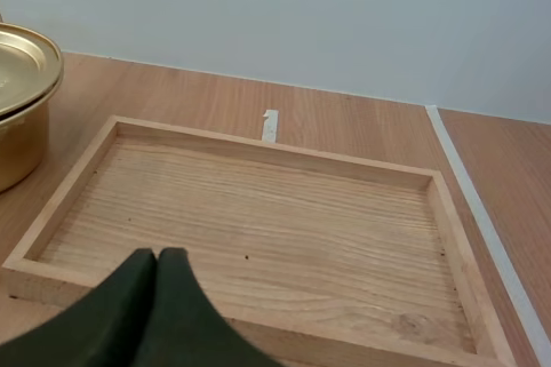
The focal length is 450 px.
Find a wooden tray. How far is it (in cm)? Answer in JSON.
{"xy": [333, 257], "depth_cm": 27.7}
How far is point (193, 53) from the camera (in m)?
0.480
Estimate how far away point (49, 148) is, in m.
0.361
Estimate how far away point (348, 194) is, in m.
0.327
